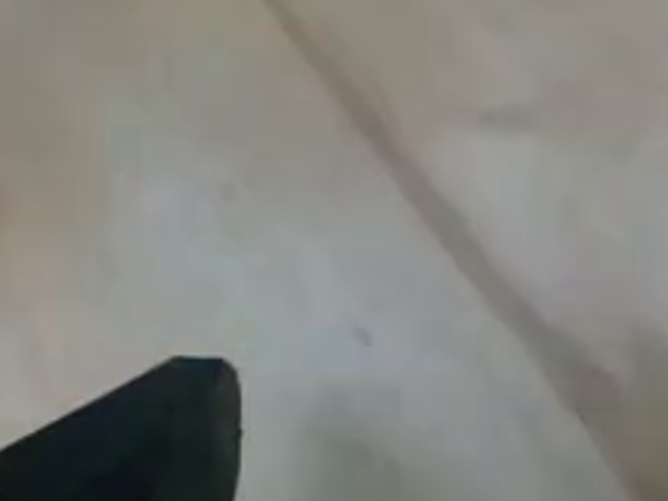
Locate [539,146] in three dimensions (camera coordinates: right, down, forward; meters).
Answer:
(0.024, -0.012, 0.114)

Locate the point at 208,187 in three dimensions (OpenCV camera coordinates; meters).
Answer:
(-0.015, -0.008, 0.127)

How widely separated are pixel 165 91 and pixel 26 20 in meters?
0.025

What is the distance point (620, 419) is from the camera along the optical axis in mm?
105

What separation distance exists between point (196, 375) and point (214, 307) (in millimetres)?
26

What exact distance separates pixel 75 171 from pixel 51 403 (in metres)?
0.030

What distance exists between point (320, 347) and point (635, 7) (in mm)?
55

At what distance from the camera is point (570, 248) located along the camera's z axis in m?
0.111

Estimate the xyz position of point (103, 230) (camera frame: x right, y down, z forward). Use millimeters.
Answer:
(-28, -3, 131)

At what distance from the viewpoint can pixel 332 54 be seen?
12.6cm

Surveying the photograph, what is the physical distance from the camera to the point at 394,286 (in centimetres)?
11.7

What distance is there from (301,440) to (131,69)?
0.178ft

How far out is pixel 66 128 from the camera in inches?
5.37

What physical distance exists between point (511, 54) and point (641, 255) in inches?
1.14

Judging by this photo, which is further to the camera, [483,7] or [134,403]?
[483,7]

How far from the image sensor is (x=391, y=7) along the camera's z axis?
125 mm

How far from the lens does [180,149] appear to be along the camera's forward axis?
13.0 cm

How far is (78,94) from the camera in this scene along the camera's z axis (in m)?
0.137

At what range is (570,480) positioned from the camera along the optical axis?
10.6 cm

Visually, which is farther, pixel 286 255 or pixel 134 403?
pixel 286 255

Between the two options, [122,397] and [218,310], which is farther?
[218,310]
